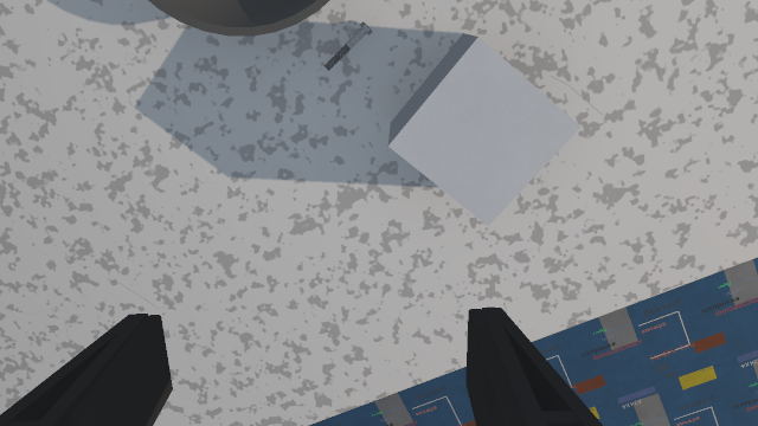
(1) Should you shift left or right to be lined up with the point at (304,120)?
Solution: Left.
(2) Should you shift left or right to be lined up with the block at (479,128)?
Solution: Right.
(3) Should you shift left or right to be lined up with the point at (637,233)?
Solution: Right.
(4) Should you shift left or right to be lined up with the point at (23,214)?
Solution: Left.
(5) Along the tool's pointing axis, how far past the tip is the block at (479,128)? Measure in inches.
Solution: 4.3 in.
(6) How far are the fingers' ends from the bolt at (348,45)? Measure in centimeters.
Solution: 15.7 cm.
